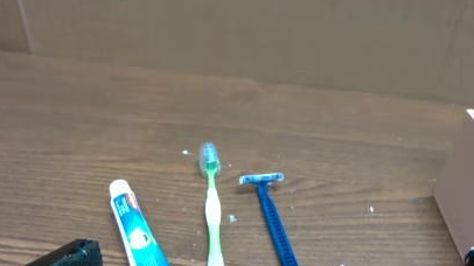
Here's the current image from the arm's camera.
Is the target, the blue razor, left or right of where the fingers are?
left
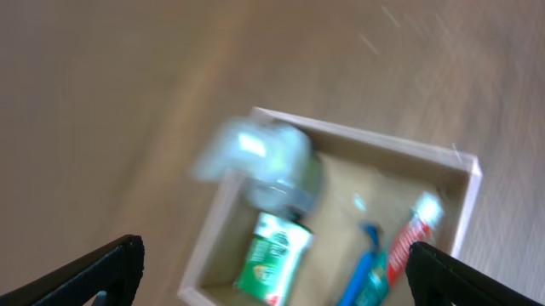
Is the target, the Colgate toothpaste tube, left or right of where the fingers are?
right
